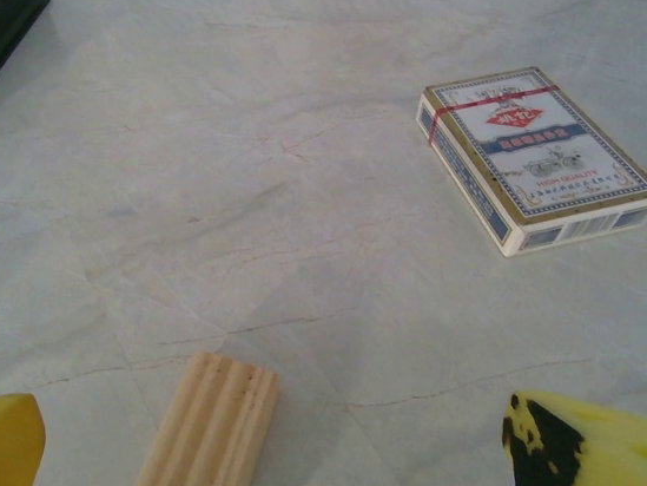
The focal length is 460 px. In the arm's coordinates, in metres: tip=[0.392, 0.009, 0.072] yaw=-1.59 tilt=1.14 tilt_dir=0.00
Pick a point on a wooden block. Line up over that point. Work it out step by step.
Wooden block: pixel (195, 477)
Where the gripper would land: (282, 484)
Error right in the image ≈ -0.024 m
Error up in the image ≈ 0.001 m
Image right, in the arm's axes = (cos(yaw), sin(yaw)) = (cos(-1.59), sin(-1.59)) = (-0.019, -1.000)
Image up, in the arm's axes = (-sin(yaw), cos(yaw)) = (1.000, -0.019)
Move = error right × image right + error up × image up = -0.024 × (-0.019, -1.000) + 0.001 × (1.000, -0.019) = (0.001, 0.024) m
Goal = tip + move = (0.392, 0.009) + (0.001, 0.024) = (0.393, 0.033) m
Distance to move = √(0.001² + 0.024²) = 0.024 m
Lined up before moving (within 0.02 m)? 0.024 ≥ 0.02, so no
